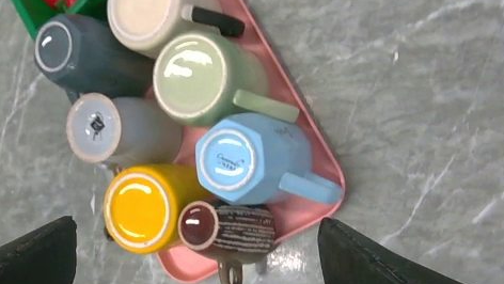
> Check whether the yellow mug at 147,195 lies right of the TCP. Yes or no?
no
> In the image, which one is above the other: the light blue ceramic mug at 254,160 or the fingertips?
the light blue ceramic mug at 254,160
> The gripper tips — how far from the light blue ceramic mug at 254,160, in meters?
about 0.169 meters
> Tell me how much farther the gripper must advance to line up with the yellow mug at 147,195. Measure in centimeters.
about 15.0 centimeters
